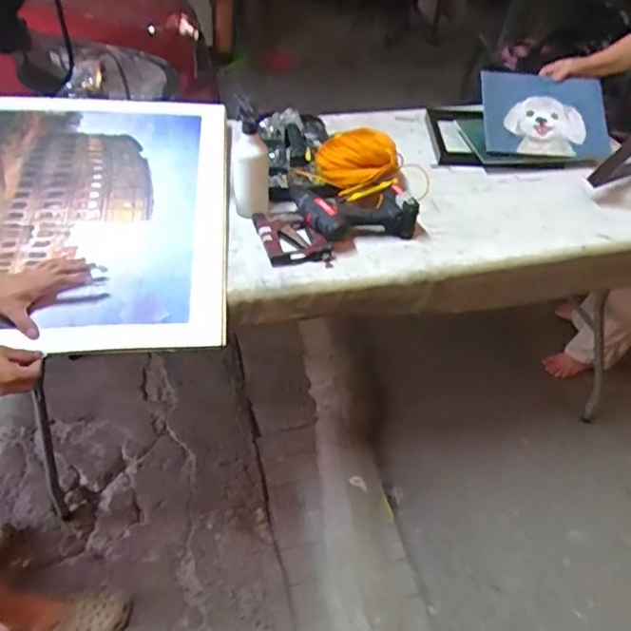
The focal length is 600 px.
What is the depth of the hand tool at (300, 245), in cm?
118.6
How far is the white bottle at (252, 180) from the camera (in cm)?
120.3
